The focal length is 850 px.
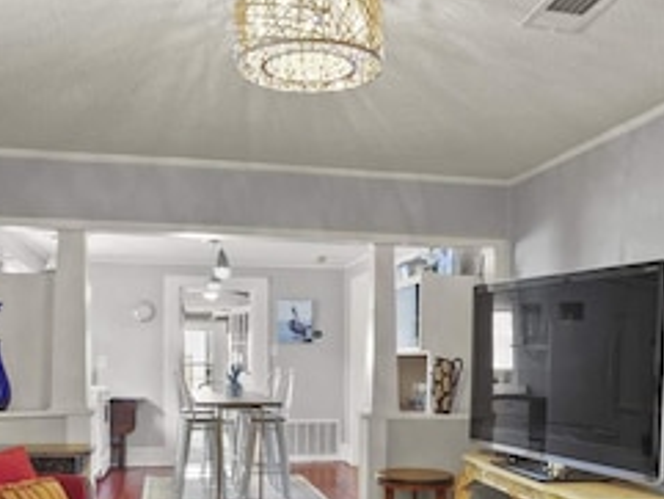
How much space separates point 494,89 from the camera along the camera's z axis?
3535 mm

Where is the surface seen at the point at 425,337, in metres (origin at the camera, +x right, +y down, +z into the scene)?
(0.59, 0.56, 5.26)

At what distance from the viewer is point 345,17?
87.2 inches

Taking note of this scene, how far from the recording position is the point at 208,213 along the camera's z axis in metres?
4.94

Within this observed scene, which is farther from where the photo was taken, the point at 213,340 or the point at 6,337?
the point at 213,340

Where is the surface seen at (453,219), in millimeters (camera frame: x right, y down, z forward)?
(752, -177, 5280)

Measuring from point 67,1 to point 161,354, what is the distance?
278 inches

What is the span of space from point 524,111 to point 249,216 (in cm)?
182

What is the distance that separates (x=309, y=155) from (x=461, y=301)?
1384 millimetres

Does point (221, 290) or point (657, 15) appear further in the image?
point (221, 290)

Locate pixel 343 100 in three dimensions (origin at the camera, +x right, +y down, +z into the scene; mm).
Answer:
(49, -634, 3751)

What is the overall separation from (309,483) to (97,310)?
311 centimetres

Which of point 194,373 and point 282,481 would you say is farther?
point 194,373

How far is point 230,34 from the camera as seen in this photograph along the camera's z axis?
2.96m

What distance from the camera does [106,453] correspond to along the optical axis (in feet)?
27.9

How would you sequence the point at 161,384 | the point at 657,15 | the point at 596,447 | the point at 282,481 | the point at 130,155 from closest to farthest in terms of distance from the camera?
the point at 657,15, the point at 596,447, the point at 130,155, the point at 282,481, the point at 161,384

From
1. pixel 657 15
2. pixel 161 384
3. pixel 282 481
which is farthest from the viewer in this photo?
pixel 161 384

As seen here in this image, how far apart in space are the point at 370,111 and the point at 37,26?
4.93 ft

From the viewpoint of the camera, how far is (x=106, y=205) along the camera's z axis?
4.85m

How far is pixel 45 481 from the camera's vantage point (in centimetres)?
370

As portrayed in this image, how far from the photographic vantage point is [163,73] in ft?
11.1

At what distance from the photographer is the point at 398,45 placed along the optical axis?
120 inches

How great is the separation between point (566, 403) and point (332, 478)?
491cm
